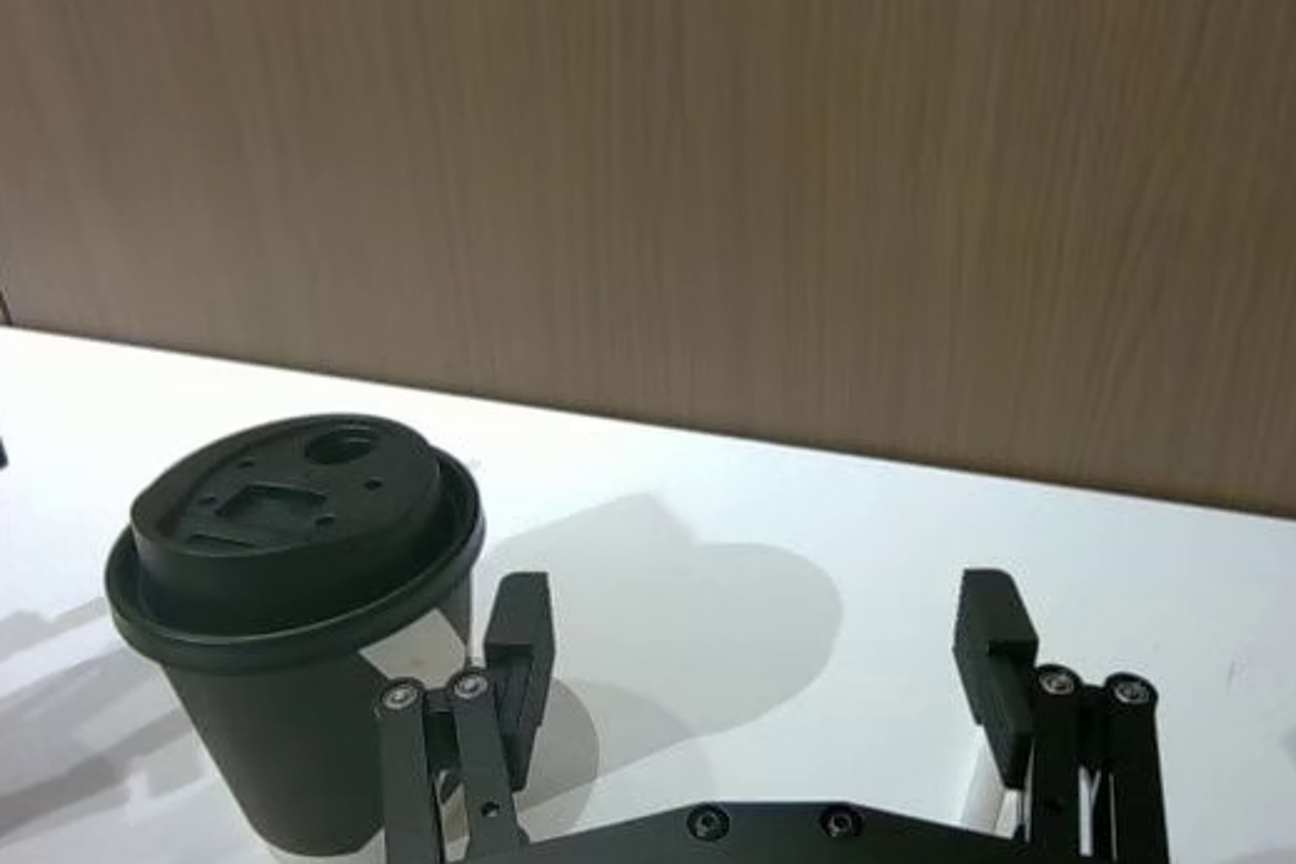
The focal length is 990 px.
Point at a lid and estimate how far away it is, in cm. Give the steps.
Location: (303, 535)
Endpoints: (109, 584), (479, 499)
Size in pixels = √((479 − 109)² + (584 − 499)²) = 380 px
Real size ≈ 8.6 cm
Depth = focal length × real size / size in pixels = 990 × 8.6 / 380 = 22.4 cm
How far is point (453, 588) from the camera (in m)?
0.234
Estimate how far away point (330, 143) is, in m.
0.466
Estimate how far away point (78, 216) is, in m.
0.542
